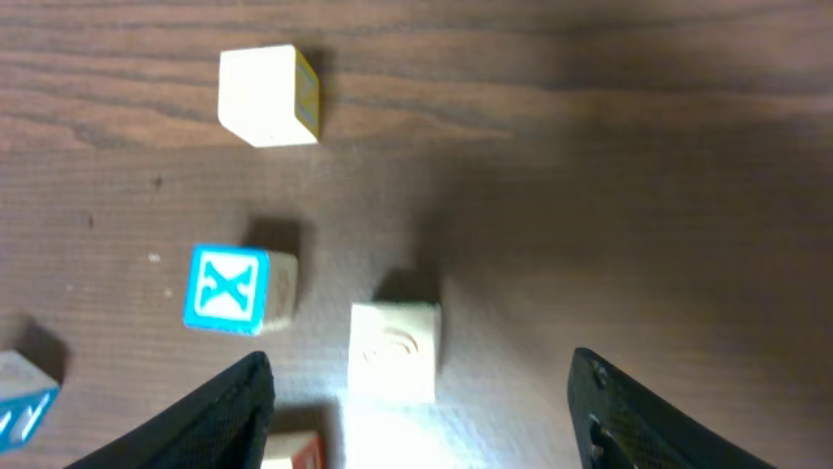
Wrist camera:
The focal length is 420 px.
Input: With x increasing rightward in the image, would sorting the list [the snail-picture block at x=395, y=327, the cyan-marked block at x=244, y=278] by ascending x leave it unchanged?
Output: No
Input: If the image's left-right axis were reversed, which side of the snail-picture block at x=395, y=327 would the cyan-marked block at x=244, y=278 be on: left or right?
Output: Right
